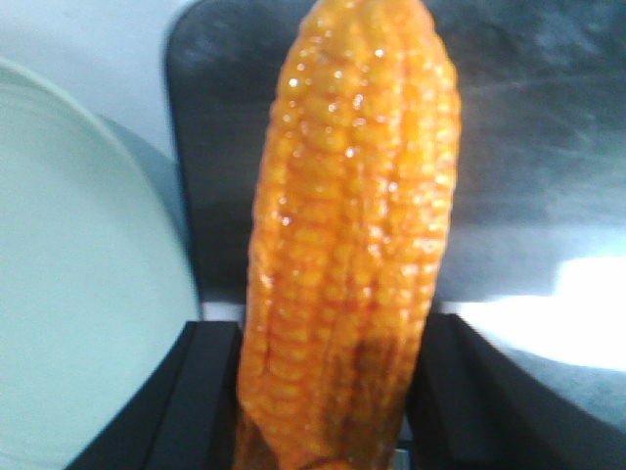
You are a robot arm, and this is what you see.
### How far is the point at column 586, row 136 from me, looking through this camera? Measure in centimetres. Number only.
12.9

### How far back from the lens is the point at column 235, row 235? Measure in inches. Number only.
6.1

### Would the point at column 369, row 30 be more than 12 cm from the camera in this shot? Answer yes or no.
no

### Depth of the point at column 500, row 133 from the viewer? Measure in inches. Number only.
5.2

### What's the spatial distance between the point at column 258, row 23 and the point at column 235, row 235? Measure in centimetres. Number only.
6.4

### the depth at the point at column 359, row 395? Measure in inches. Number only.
3.3

